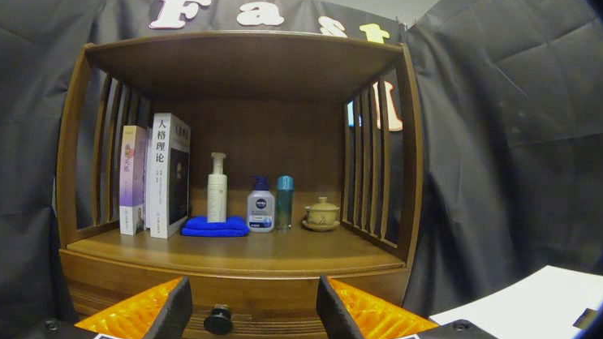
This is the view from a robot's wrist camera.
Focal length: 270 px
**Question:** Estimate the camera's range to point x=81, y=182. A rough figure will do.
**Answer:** ~673 mm.

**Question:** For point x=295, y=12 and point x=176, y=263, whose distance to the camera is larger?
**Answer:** Point x=295, y=12.

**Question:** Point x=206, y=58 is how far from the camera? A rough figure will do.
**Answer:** ~415 mm.

